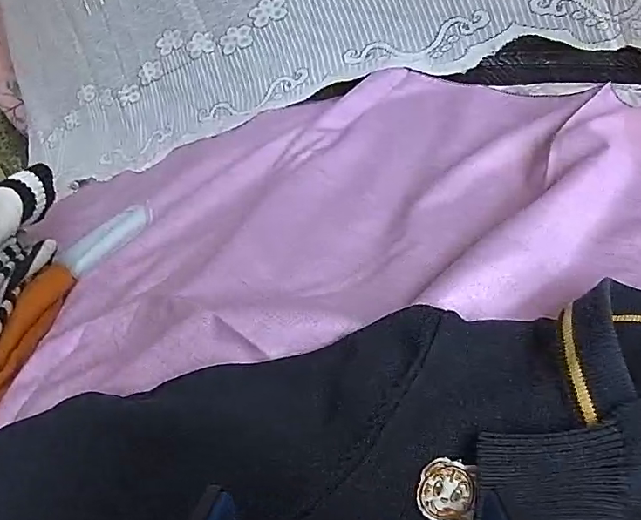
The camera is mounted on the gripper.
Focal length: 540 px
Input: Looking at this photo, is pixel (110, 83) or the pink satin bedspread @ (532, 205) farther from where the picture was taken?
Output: Pixel (110, 83).
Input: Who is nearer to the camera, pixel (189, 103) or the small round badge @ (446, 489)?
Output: The small round badge @ (446, 489).
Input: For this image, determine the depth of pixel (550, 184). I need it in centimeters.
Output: 33.7 cm.
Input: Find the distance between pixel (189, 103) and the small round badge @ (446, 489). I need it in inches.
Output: 26.8 in.
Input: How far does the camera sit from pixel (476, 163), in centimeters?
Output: 39.4 cm.
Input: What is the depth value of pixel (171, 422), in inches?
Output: 9.6 in.
